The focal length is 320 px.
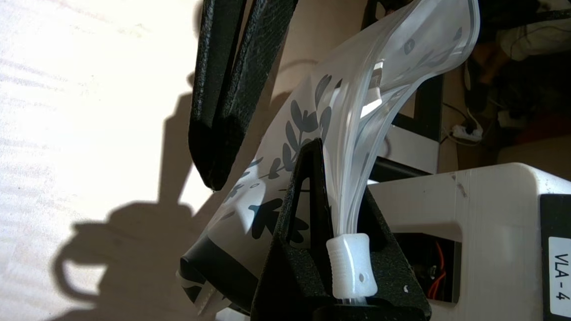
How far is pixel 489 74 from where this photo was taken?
1.562m

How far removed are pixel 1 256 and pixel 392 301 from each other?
219mm

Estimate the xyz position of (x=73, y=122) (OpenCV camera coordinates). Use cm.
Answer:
(-13.8, -2.5, 21.2)

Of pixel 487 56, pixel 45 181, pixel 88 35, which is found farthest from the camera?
pixel 487 56

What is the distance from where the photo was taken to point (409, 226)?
11.30 inches

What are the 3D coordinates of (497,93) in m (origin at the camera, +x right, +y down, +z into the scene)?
(1.054, -0.335, 1.558)

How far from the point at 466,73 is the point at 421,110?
1.339 metres

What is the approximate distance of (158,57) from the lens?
243mm

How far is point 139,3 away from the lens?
244 mm

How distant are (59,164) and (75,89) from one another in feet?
0.166

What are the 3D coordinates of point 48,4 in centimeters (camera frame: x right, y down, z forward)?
(-15.8, -10.4, 21.9)

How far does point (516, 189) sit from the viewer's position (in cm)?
20.0

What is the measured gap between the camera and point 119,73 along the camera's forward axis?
0.229 metres

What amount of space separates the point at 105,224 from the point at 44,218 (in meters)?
0.032

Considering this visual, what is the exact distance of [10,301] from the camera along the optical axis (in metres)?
0.183

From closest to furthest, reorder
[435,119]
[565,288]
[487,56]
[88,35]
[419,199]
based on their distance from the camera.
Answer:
[565,288] → [88,35] → [419,199] → [435,119] → [487,56]

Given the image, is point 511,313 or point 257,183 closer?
point 257,183

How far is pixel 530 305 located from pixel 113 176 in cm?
26.4

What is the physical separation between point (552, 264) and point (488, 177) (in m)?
0.067

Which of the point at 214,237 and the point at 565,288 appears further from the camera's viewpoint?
the point at 565,288

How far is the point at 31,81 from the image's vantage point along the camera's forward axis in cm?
20.7

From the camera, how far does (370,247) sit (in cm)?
8.4
